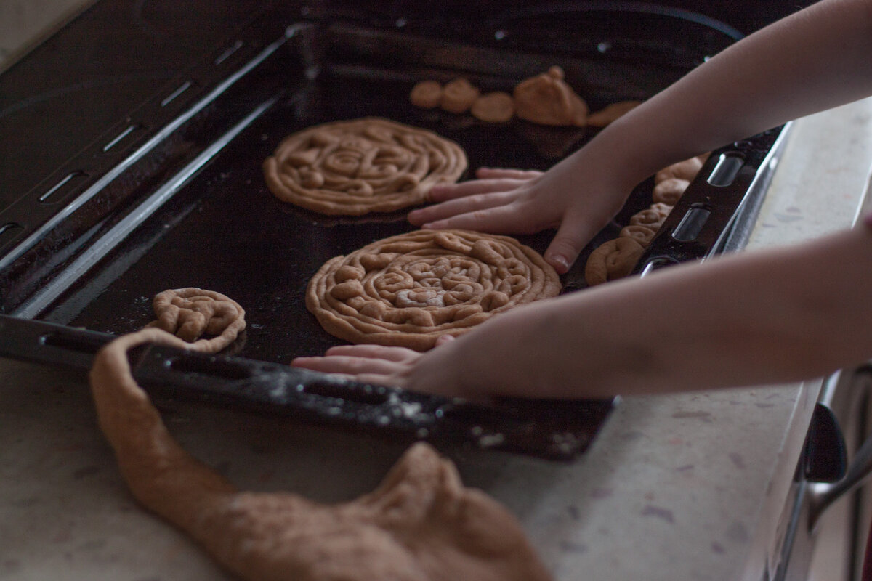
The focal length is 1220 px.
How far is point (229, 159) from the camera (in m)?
0.907
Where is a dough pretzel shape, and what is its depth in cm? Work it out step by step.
Position in the image: (426, 286)
Edges: (306, 305), (552, 269)
Size in pixels = √((552 - 306)² + (305 - 269)²) = 249 px
Actual size ≈ 15.6 cm
Distance from the camera = focal length × actual size / size in pixels = 1220 × 15.6 / 249 = 76.4 cm
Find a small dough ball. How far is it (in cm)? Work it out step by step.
Position in the image: (549, 100)
Edges: (514, 88), (587, 113)
Size in pixels = √((587 - 514)² + (113 - 88)²) = 77 px
Actual size ≈ 5.8 cm
Distance from the camera = focal length × actual size / size in pixels = 1220 × 5.8 / 77 = 91.9 cm
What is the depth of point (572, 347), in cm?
58.4
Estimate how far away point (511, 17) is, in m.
1.020
